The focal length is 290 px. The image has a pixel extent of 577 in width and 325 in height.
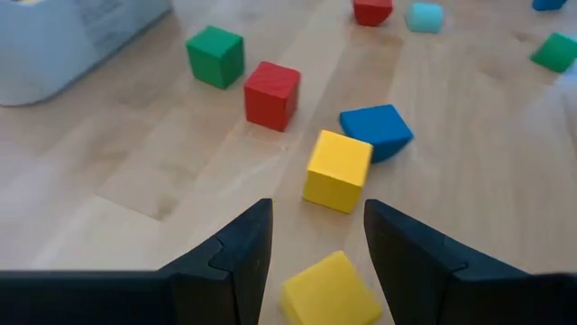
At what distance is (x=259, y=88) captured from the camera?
0.596 feet

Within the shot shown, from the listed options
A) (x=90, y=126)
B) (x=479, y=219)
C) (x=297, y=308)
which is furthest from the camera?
(x=90, y=126)

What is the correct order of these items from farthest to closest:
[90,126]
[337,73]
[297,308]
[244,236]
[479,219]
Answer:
[337,73] → [90,126] → [479,219] → [297,308] → [244,236]

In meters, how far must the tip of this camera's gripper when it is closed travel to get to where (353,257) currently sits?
0.06

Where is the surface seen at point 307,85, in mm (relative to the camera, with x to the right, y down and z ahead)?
(14, -64, 234)

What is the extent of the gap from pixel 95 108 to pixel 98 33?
0.204 feet

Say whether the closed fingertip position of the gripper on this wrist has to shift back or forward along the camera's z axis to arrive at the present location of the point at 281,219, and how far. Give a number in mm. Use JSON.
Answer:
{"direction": "forward", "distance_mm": 54}

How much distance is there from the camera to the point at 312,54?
0.849ft

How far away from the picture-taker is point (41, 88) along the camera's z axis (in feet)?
0.64

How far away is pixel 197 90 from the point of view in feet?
0.72

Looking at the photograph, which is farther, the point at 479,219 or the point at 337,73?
the point at 337,73

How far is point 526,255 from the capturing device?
0.16 m

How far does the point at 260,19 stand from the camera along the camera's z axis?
28.8 cm

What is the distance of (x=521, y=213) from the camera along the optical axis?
0.18 meters

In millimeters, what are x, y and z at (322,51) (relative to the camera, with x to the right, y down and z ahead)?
(29, -103, 264)

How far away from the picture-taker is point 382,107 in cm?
19.2

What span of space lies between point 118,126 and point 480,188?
241 mm

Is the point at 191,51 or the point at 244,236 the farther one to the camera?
the point at 191,51

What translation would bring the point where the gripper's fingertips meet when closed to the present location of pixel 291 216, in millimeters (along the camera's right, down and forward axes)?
(-10, 10, 56)

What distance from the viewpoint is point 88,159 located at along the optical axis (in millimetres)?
178

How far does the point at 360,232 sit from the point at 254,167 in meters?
0.07

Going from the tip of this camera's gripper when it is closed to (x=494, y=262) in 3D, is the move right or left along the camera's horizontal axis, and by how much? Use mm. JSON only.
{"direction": "right", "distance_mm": 34}

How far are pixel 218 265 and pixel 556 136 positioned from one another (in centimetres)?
27.2

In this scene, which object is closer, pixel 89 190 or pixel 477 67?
pixel 89 190

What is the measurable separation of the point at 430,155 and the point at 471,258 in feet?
0.49

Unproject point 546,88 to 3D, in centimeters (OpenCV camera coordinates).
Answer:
(22.5, -6.7, 25.4)

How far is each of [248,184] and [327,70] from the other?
0.423 ft
